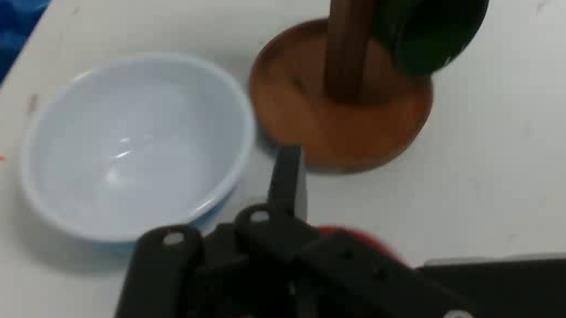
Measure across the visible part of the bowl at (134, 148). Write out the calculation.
Actual size ≈ 14.7 cm
Edge pixels: (20, 180), (253, 119)
Size in the image = √((253 - 20)² + (180 - 119)²) = 241 px
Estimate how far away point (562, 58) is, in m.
0.59
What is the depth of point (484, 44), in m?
0.59
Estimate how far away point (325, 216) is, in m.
0.47
